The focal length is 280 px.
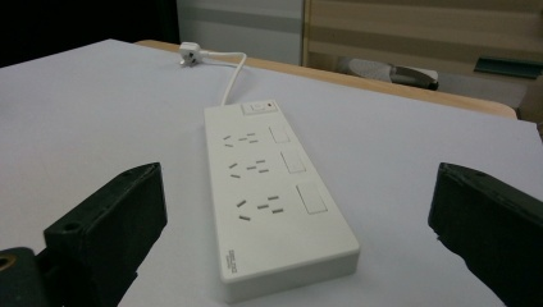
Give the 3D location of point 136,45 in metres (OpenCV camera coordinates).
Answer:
(-0.298, -0.239, 0.613)

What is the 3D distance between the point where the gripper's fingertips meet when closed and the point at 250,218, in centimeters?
8.7

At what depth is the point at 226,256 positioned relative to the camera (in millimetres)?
165

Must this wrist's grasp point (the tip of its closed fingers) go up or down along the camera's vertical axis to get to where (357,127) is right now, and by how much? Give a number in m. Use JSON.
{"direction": "up", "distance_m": 0.037}

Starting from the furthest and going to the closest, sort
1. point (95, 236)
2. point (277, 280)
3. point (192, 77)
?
point (192, 77), point (277, 280), point (95, 236)

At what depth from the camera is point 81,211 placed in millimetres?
64

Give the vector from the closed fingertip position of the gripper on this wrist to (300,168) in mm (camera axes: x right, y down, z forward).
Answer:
(15, 6, 115)

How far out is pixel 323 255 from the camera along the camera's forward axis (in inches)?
6.48

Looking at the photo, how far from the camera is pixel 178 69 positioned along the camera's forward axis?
0.49m

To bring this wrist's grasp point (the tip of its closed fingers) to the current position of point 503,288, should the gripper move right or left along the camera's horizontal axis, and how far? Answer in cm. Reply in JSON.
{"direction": "right", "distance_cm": 4.9}

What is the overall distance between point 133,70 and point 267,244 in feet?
1.44

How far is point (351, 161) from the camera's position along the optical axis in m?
0.27

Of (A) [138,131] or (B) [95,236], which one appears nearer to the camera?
(B) [95,236]

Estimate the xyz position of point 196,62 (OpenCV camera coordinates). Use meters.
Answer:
(-0.134, -0.165, 0.501)

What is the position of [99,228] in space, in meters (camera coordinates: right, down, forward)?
(-0.038, 0.017, 0.061)

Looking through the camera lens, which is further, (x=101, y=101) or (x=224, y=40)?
(x=224, y=40)

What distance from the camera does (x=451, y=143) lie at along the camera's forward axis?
0.29 m

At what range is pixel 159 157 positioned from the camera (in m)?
0.28

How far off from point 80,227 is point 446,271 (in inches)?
8.12

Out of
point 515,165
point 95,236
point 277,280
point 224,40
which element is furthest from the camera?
point 224,40

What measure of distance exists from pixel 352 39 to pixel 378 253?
135.7cm

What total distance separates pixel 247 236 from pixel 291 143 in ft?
0.35

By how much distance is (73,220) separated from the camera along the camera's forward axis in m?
0.06

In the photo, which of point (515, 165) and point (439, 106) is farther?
point (439, 106)

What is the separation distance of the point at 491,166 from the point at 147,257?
12.12 inches

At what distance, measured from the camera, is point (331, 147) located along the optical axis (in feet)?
0.96

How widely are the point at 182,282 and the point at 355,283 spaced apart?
0.11m
